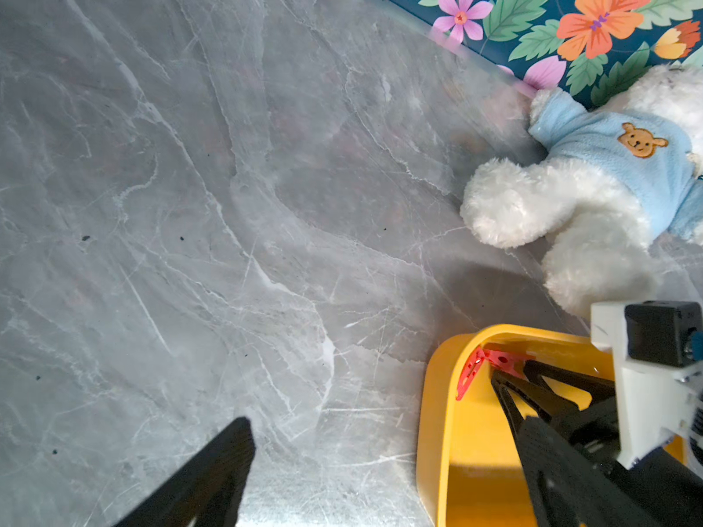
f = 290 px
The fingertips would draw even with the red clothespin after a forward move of 13.6 cm.
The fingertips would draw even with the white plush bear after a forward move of 19.9 cm.
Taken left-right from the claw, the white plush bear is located 19.6 cm to the right.
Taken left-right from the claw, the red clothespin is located 9.9 cm to the right.
